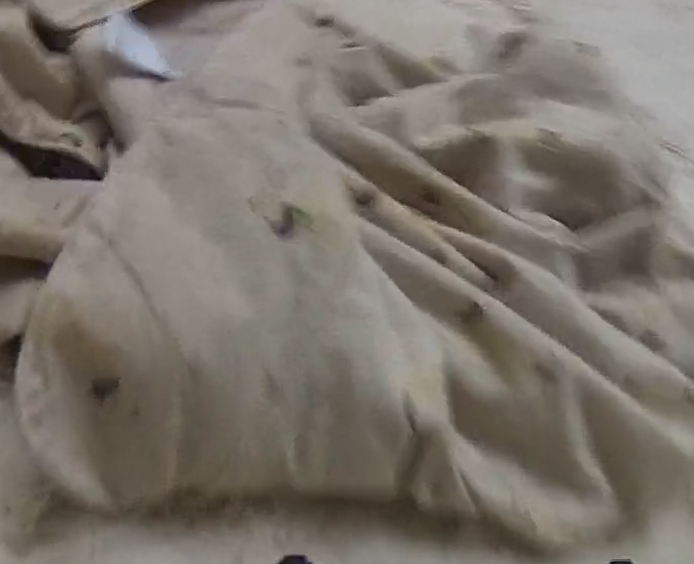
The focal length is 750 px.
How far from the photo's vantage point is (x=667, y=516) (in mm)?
230

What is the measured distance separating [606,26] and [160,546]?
578mm

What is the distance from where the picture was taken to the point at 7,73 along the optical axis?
0.720 feet

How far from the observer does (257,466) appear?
171 mm

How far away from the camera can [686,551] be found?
226 mm

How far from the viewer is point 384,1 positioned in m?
0.403

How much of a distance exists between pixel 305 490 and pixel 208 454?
0.089 feet

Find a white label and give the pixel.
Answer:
(133, 45)

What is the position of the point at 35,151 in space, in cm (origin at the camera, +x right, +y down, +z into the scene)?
(-9.6, -4.3, 21.6)

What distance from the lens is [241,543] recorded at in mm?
172

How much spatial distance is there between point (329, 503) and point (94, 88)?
0.149 metres

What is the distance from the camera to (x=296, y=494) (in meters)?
0.179

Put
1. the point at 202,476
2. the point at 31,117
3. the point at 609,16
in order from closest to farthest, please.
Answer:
1. the point at 202,476
2. the point at 31,117
3. the point at 609,16

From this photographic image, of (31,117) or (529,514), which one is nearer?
(529,514)

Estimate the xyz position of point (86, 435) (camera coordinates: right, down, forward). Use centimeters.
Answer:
(-5.6, 3.1, 15.1)

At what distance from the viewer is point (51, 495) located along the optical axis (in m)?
0.163

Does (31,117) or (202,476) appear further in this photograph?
(31,117)

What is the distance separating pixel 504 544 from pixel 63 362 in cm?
12.1
